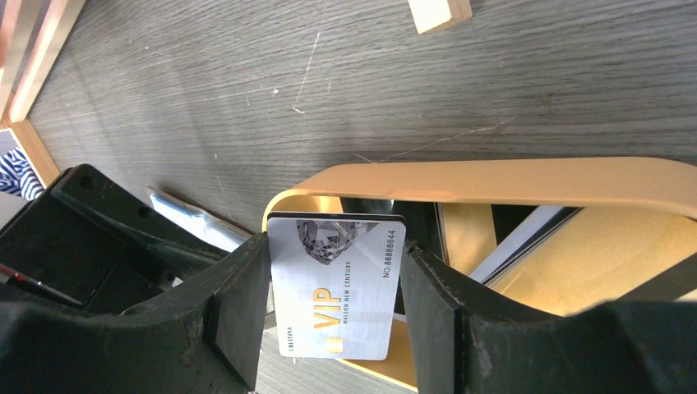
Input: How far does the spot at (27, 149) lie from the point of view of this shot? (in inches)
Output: 19.0
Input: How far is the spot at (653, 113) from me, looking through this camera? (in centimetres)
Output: 10.9
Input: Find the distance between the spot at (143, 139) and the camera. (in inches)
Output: 12.4
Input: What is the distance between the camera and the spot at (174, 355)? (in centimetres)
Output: 6.4
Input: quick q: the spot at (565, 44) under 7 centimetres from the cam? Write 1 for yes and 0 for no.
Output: 0
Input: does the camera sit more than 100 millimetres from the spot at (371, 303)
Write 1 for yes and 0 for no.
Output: 1
